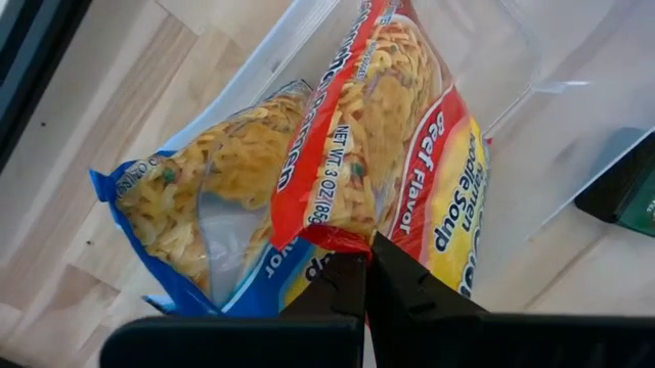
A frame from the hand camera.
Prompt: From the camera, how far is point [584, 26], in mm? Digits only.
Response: 187

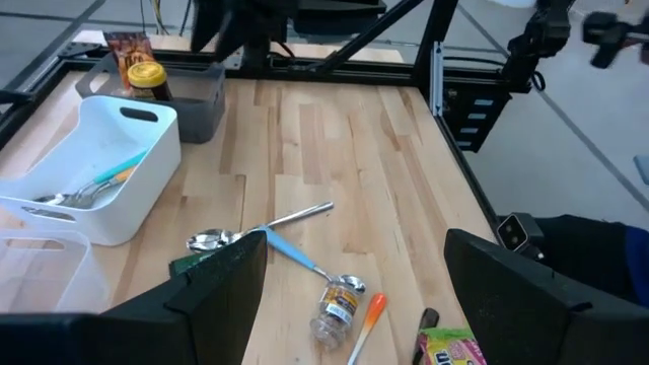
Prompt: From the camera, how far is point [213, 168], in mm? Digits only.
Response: 505

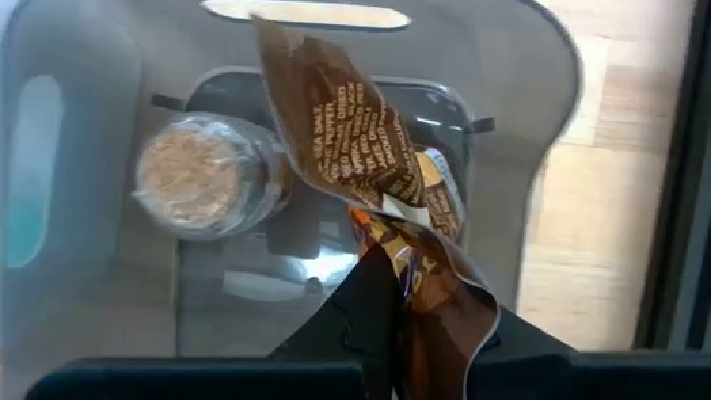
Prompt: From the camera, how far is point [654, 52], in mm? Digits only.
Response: 181

